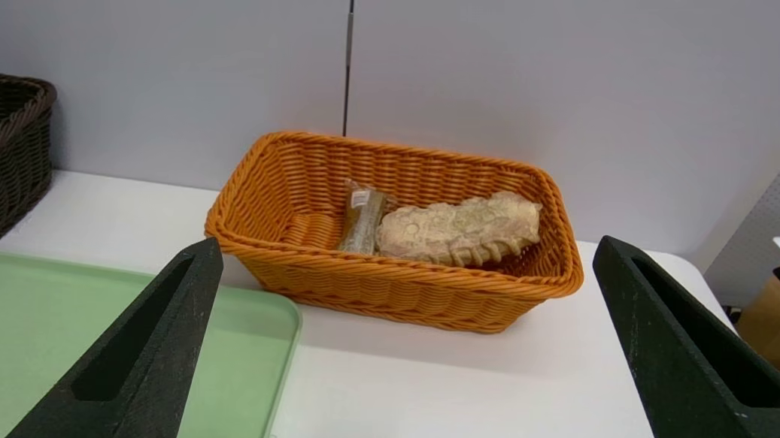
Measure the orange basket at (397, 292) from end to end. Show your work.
Physical span ≈ 29.3 cm
Edge pixels: (211, 208), (580, 258)
Span in pixels = √((580 − 211)² + (258 − 208)²) = 372 px
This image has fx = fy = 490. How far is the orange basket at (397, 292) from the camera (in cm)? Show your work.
Depth = focal length × physical span ÷ span in pixels = 490 × 29.3 ÷ 372 = 38.6 cm
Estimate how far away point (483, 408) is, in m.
0.379
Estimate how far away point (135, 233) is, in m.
0.505
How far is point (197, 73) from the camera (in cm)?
48.0
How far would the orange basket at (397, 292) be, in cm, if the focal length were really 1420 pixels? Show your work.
Depth = focal length × physical span ÷ span in pixels = 1420 × 29.3 ÷ 372 = 111.8 cm
